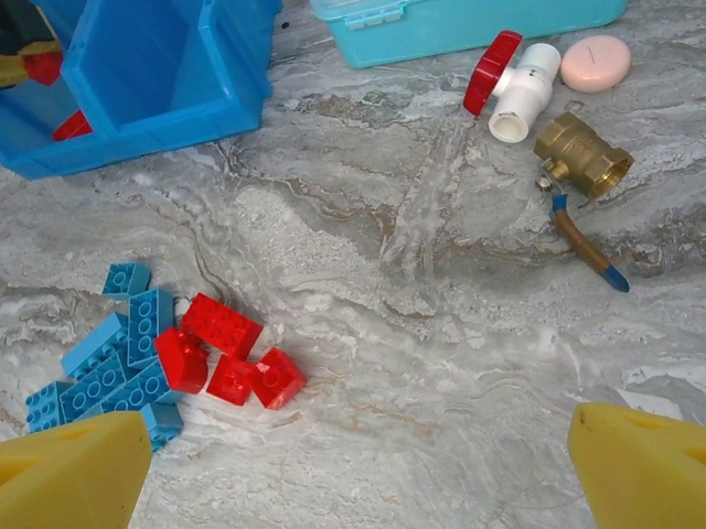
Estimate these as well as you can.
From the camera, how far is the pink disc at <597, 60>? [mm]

approximately 331 mm

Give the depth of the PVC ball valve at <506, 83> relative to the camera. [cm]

approximately 33.0 cm

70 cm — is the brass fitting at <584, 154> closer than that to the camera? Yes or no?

yes

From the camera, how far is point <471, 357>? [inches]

approximately 11.6 in

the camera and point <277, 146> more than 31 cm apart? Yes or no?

yes

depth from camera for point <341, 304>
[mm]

approximately 341 mm

